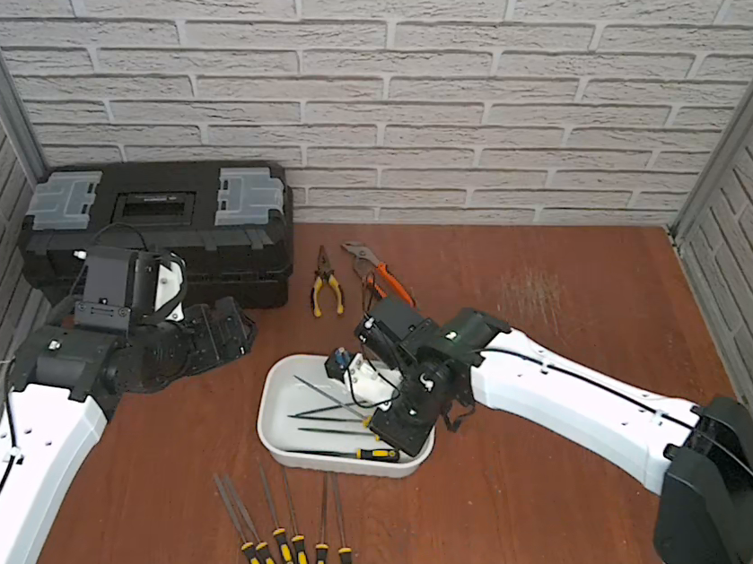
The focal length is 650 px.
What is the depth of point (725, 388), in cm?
102.3
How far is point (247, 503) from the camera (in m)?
0.895
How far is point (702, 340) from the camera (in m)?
1.079
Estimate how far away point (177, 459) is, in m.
0.934
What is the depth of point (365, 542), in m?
0.867
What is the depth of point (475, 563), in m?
0.852
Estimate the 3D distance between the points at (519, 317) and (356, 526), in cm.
45.4
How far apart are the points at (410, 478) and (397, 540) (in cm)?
8.6
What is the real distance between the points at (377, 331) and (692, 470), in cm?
32.1
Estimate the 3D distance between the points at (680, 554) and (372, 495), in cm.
47.0
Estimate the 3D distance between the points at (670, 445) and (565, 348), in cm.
59.5
